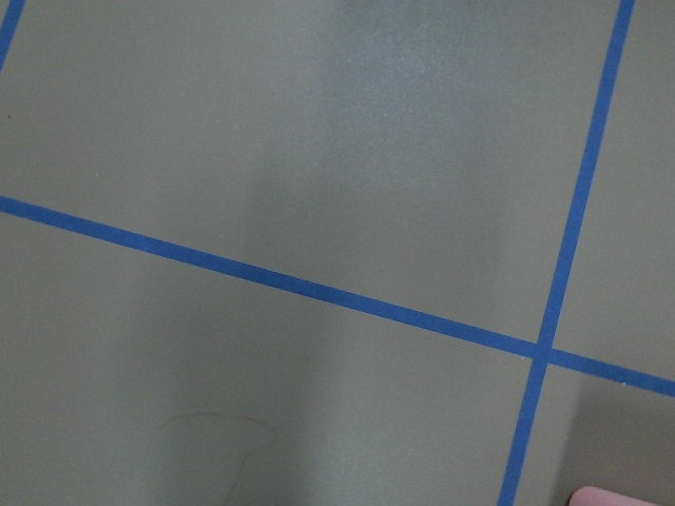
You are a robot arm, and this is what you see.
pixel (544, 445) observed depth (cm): 31.3
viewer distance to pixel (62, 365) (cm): 30.8
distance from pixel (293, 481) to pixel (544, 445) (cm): 16.2
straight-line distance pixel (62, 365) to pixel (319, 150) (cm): 21.4
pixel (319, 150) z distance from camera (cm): 32.2
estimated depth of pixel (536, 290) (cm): 32.0
